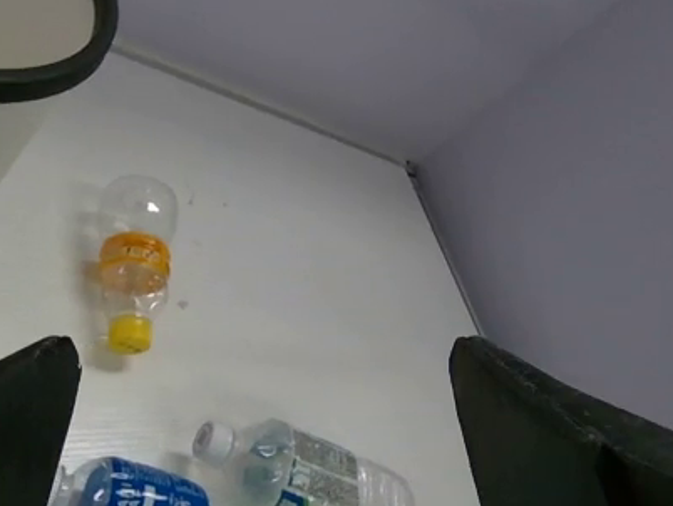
* **the point at (7, 143) z distance from camera (meters):** 0.274
* **the point at (518, 10) z distance from camera (meters):** 0.912
* **the point at (183, 123) z distance from camera (meters):** 0.727
* **the point at (37, 29) z distance from camera (meters):** 0.318
* **the point at (375, 285) z distance from camera (meters):** 0.810
* **the point at (52, 310) z distance from camera (meters):** 0.474
* **depth reading for the point at (24, 371) (meters):** 0.115
* **Euclidean the point at (7, 143)–the point at (52, 310) (meters):** 0.230
